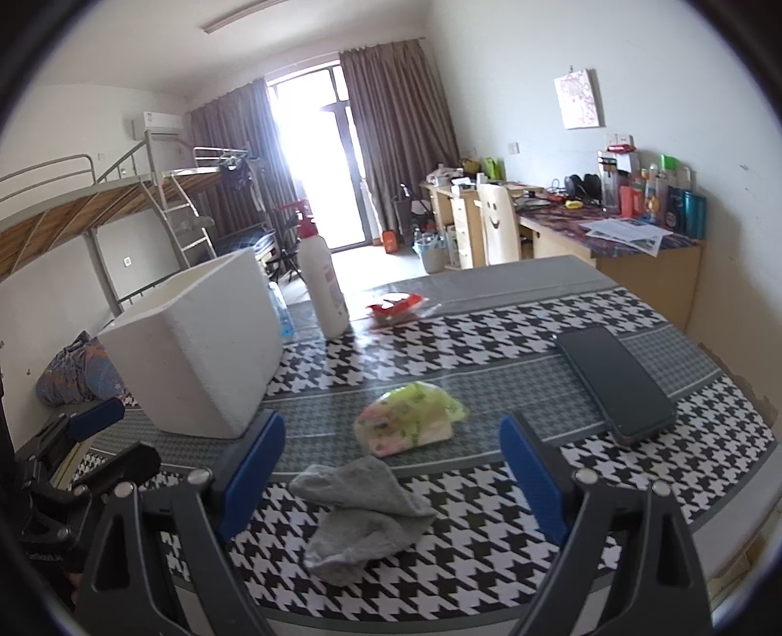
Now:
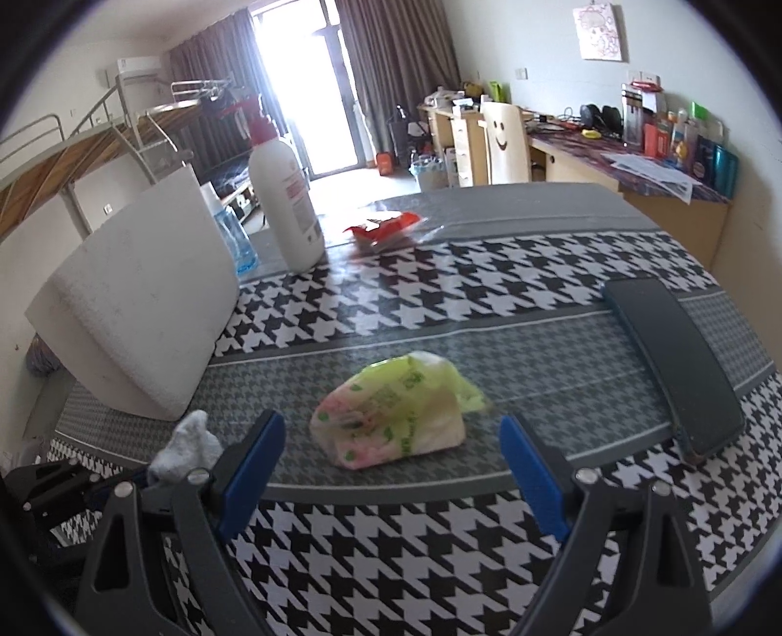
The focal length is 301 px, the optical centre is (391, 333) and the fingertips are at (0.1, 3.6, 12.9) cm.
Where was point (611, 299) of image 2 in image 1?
[561, 347]
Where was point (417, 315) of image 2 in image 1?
[421, 367]
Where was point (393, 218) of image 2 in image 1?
[403, 299]
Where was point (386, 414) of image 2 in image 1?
[402, 418]
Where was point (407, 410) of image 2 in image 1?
[415, 416]
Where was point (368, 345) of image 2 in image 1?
[387, 386]
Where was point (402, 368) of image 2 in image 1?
[412, 390]
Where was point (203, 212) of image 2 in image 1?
[260, 285]
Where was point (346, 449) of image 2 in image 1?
[376, 443]
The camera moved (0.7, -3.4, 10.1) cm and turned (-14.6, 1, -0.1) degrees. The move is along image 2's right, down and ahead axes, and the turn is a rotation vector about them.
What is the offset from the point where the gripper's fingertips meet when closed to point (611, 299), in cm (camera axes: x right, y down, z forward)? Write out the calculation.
Match in image 1: (561, 347)
Lens distortion: too large to triangulate
Depth ≈ 18.8 cm
Right of the camera ≈ 17.2 cm
Down from the camera ≈ -2.7 cm
Offset = (right, down, depth) - fingertips = (17.2, -2.7, 18.8) - (0.1, 3.6, 12.9) = (17.1, -6.3, 5.9) cm
Is that point where the fingertips would close? no
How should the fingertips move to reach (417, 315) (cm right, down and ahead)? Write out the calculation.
Match in image 1: (421, 367)
Lens distortion: small
Corrected for the turn = (421, 367) rotated by (14.6, -1, 0.1) degrees = (416, 290)
Shift in y = 290 - 315 = -25 px
Pixels from centre = 290 - 333 = -43 px
Depth = (focal length × move down - pixels from centre × move ahead) / shift = (301 × (-3.4) - (-43) × 10.1) / (-25) = (-1023.4 - (-434.3)) / (-25) = -589.1 / (-25) = 23.6 cm
Right of the camera = (x - centre x) × depth / focal length = (417 - 391) × 23.6 / 301 = 2.0 cm
Down from the camera = (y - centre y) × depth / focal length = (315 - 333) × 23.6 / 301 = -1.4 cm
Offset = (right, down, depth) - fingertips = (2.0, -1.4, 23.6) - (0.1, 3.6, 12.9) = (1.9, -5.0, 10.7) cm
Is that point where the fingertips would close? no
